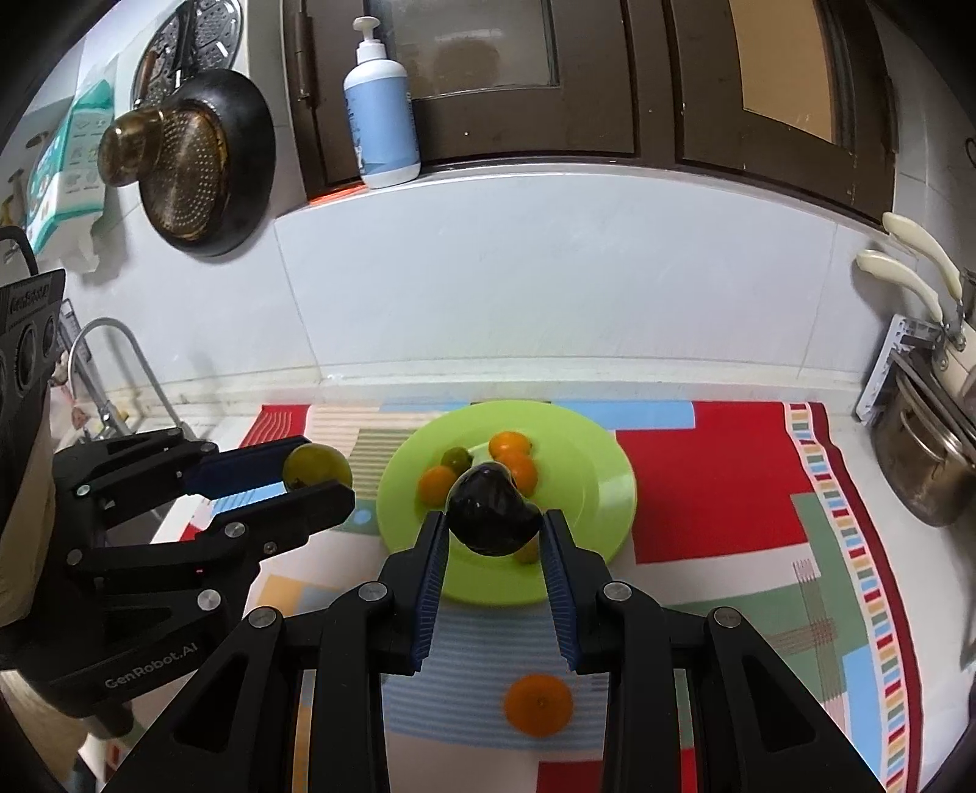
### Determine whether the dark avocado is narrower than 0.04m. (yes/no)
yes

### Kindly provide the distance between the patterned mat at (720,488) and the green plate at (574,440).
0.149m

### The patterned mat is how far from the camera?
0.296m

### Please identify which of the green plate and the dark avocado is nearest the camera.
the dark avocado

